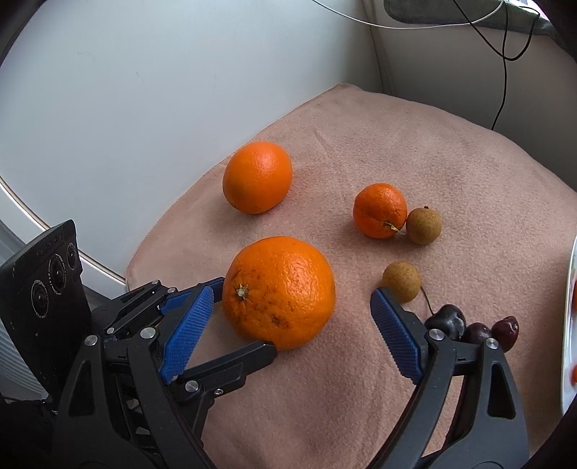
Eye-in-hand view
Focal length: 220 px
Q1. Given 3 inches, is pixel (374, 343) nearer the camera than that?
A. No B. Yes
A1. A

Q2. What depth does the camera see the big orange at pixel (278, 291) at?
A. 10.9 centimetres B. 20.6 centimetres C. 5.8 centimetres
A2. A

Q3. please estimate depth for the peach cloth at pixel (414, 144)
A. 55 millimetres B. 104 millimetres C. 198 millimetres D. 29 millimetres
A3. C

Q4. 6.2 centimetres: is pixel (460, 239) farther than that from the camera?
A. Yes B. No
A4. A

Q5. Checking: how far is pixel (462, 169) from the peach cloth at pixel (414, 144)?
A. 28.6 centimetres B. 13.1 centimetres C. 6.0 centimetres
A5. C

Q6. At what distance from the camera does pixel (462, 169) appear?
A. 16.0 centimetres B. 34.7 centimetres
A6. A

